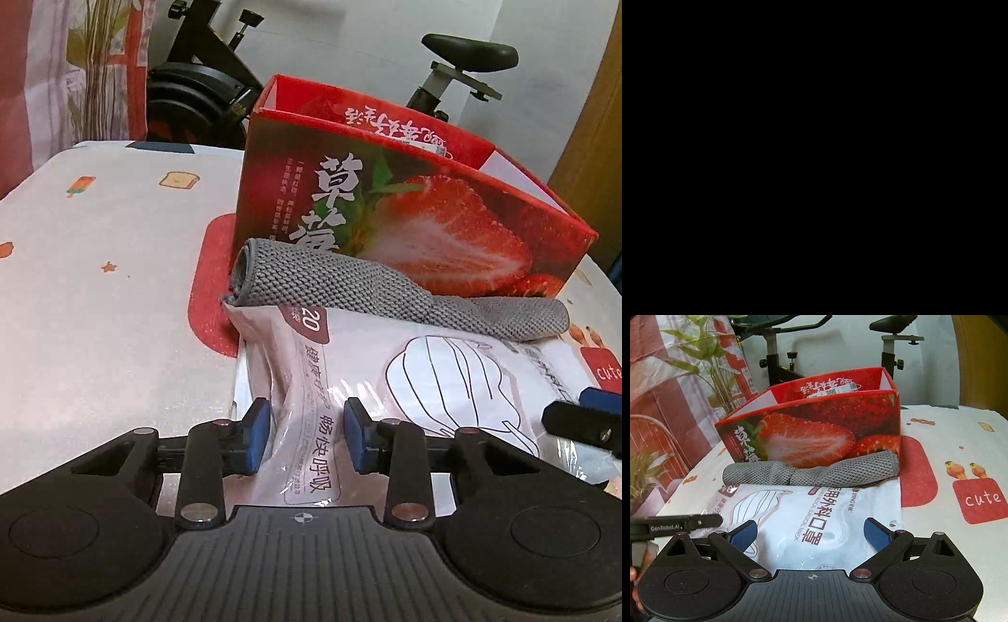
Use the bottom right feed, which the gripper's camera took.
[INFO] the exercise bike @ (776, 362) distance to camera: 772 millimetres
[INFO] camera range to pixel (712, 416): 571 millimetres
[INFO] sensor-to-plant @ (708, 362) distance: 494 millimetres
